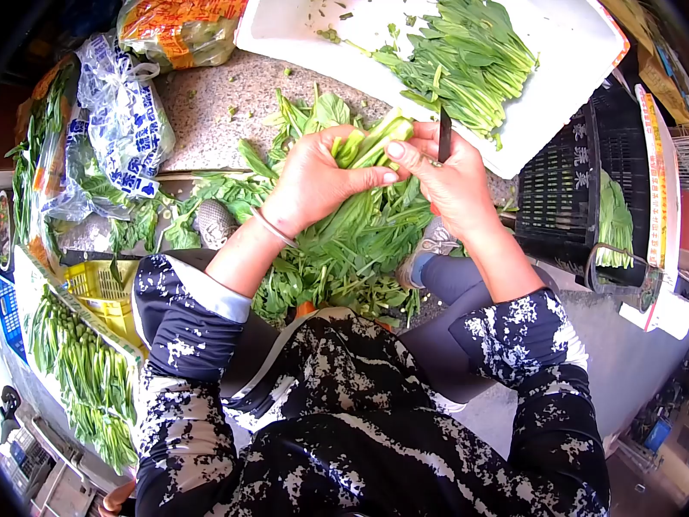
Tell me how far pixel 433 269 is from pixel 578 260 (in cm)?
32.9

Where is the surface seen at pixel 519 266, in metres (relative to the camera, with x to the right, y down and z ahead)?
(0.168, 0.006, 0.215)

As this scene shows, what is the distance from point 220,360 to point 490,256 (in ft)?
0.90

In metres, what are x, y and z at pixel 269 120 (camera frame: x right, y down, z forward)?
(-0.168, -0.303, 0.511)

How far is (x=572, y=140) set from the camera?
36.9cm

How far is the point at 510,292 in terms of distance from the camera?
22.2cm

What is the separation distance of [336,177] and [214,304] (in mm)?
153

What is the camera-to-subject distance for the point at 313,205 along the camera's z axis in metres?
0.22

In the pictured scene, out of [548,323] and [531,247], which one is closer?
[548,323]

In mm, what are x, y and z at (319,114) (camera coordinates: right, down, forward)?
(-53, -295, 486)

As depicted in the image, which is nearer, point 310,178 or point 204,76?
point 310,178

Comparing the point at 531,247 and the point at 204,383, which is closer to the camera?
the point at 204,383

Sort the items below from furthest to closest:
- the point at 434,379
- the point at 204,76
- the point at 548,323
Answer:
the point at 204,76 → the point at 434,379 → the point at 548,323

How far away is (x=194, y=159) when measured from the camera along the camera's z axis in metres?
0.51

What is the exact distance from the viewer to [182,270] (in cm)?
22.2

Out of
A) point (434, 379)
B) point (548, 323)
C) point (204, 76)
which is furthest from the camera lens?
point (204, 76)

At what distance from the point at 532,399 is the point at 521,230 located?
51.6 cm

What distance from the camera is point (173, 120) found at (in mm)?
478

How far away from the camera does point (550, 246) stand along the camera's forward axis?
46.0cm

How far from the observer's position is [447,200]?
8.27 inches

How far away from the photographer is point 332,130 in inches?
8.46

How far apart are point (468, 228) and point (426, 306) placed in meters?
0.69

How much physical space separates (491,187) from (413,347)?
1.505 ft
